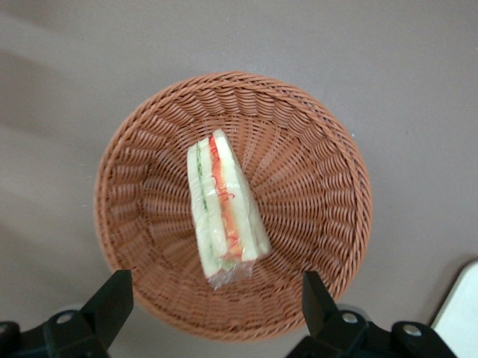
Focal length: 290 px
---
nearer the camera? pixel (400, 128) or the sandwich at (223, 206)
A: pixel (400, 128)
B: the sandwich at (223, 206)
B
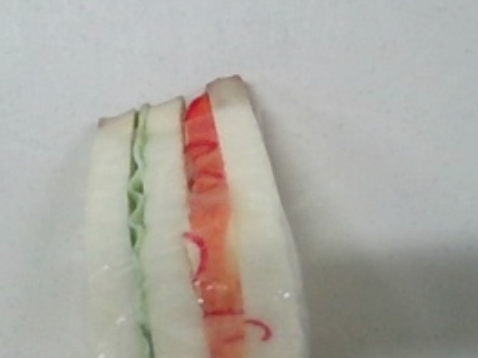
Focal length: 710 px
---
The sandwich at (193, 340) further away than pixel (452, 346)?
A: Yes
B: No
B
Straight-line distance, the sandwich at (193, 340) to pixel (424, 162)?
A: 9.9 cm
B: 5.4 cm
A
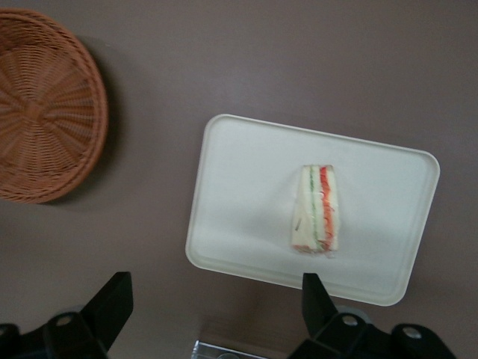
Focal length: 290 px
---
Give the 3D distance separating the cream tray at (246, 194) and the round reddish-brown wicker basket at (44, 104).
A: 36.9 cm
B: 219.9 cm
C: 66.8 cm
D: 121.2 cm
A
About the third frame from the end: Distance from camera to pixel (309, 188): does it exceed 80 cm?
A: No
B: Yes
A
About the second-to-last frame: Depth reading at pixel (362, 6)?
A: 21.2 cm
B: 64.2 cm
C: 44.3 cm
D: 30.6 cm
A
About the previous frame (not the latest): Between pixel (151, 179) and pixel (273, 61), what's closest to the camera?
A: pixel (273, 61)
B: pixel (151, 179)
B
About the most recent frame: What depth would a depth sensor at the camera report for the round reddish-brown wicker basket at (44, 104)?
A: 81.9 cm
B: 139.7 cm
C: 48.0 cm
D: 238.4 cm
C
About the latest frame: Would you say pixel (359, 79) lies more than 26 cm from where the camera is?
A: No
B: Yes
B
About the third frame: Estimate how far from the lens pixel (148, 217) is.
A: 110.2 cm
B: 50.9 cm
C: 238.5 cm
B
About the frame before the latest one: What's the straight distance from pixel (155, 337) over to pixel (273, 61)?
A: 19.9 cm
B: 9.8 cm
B
